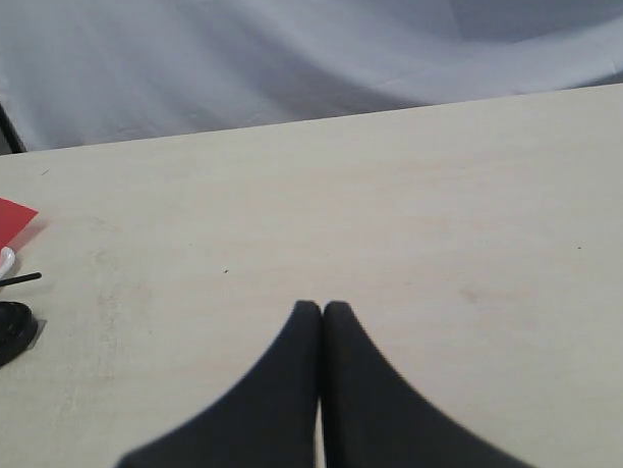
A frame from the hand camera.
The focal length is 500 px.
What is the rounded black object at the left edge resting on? It is resting on the pale wooden tabletop.
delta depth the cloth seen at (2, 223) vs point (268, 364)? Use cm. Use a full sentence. Depth-wise, the cloth seen at (2, 223) exceeds point (268, 364) by 43.9 centimeters.
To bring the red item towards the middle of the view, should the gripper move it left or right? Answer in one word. Right
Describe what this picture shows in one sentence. A mostly empty pale wooden tabletop with a grey-white sheet behind it, a few partly visible red, white and black items at the left edge, and dark gripper fingers at the bottom.
